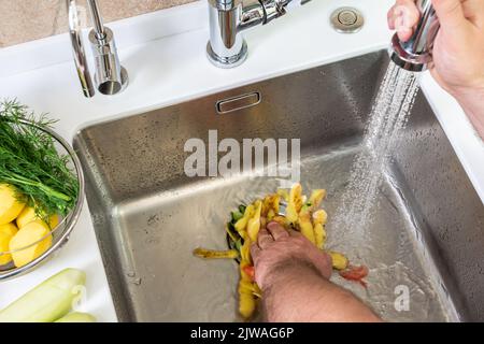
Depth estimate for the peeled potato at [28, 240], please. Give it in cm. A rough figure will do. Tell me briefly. Close to 117 cm.
